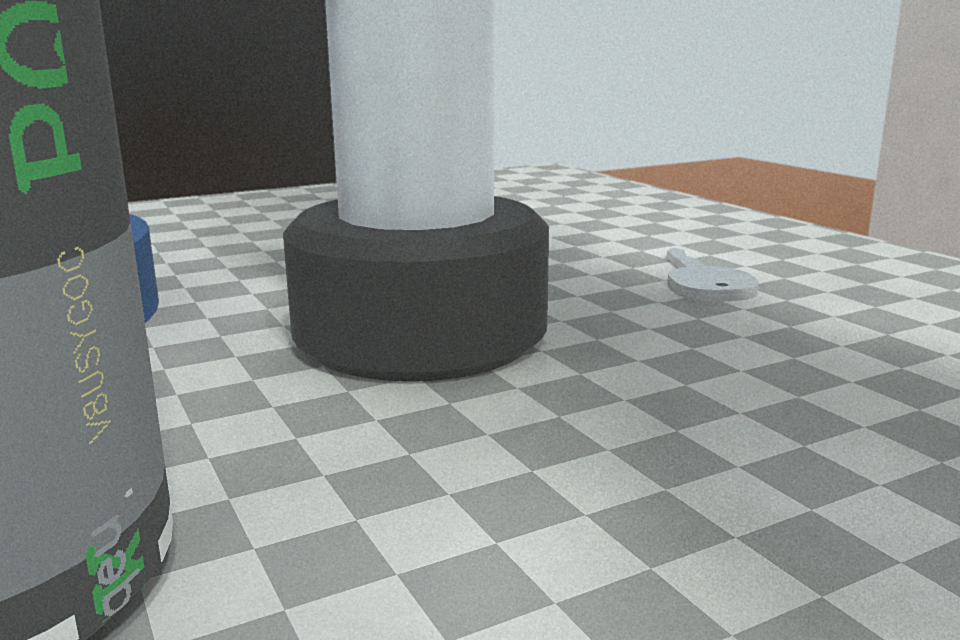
depth of the key located at (708, 280)
In m, please.
approximately 0.274 meters
Estimate the true distance between the spot at (90, 25) and the key located at (708, 280). In m, please.
approximately 0.208 meters
Tell me how far into the scene the spot at (90, 25) sits, measured from the camera. In m, please.
approximately 0.107 meters
the camera and the spot at (349, 224) less than 0.5 meters apart? Reply YES or NO.
YES
what is distance of the spot at (93, 61) to the camera
In m, please.
approximately 0.107 meters
